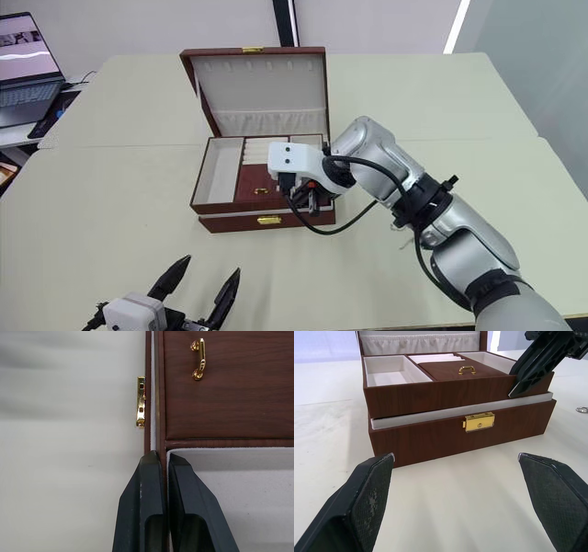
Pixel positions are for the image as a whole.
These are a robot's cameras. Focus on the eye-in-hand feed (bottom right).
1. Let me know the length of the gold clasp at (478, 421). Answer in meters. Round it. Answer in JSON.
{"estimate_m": 0.04}
